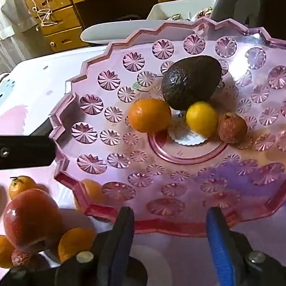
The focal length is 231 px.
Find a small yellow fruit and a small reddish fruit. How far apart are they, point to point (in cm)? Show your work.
Small yellow fruit: pixel (201, 119), depth: about 23.0 cm
Small reddish fruit: pixel (233, 127), depth: about 21.9 cm
Difference across the image: about 3.1 cm
Depth difference = 23.0 - 21.9 = 1.1 cm
Total distance = sqrt(difference across the image^2 + depth difference^2) = sqrt(3.1^2 + 1.1^2) = 3.3 cm
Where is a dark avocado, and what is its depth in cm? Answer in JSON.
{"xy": [191, 81], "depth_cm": 23.7}
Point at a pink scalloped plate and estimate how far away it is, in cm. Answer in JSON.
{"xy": [109, 157], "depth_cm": 22.4}
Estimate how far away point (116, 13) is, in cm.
139.3
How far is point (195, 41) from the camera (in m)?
0.280
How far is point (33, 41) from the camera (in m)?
1.247
